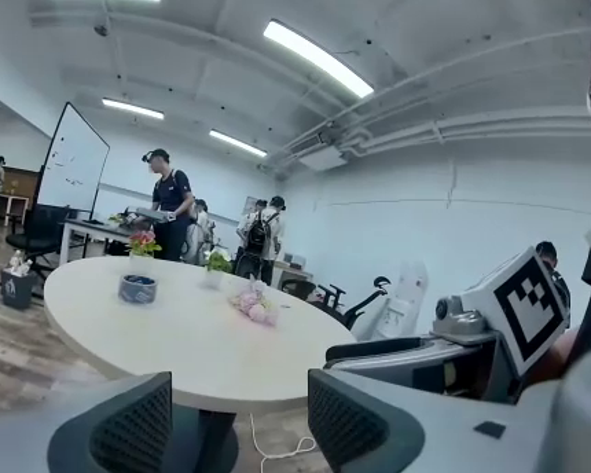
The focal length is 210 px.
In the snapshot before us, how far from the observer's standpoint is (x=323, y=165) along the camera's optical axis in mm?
4492

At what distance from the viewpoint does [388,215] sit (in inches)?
128.02

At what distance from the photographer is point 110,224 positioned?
148.6 cm

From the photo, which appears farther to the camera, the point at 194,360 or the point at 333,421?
the point at 194,360

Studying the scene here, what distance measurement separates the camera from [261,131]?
182.15 inches

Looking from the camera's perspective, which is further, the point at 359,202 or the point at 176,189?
the point at 359,202

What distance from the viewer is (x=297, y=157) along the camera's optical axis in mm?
4474

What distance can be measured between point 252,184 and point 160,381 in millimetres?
5891

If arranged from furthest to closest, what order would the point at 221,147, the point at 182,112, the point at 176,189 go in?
the point at 221,147 > the point at 182,112 > the point at 176,189

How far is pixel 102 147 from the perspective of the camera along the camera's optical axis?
72.28 inches

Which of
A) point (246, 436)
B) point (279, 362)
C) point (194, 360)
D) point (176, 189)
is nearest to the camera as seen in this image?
point (194, 360)

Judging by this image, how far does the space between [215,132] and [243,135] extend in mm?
938

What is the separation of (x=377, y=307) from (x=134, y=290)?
117.30 inches

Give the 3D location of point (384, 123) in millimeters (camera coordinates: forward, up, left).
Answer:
(3263, 1821, -1461)

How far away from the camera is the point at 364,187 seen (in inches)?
150.48

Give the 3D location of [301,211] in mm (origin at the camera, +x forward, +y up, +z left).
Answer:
(5155, 615, -156)

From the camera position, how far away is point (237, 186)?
5.41 metres

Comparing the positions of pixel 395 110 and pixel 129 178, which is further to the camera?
pixel 129 178

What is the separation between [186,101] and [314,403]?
517.9cm

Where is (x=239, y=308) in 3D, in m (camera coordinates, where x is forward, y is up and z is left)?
(0.565, -0.210, 0.158)

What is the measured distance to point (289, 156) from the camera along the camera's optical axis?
197.73 inches

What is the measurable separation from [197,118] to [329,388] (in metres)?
5.21

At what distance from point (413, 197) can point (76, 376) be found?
13.122 ft
